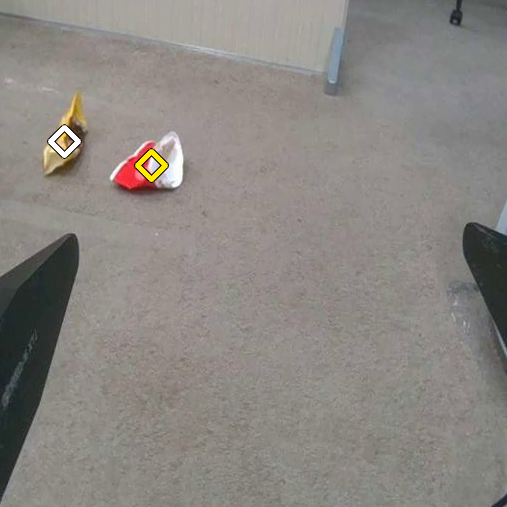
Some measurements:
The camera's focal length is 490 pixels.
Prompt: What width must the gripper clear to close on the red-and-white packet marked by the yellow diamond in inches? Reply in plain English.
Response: My estimate is 4.6 inches.

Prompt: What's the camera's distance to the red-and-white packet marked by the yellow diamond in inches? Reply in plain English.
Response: It's about 36.3 inches away.

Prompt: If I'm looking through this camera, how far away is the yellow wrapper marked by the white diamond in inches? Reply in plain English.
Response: It's 38.5 inches away.

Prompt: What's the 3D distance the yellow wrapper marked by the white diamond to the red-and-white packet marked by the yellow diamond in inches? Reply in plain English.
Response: approx 7.7 inches

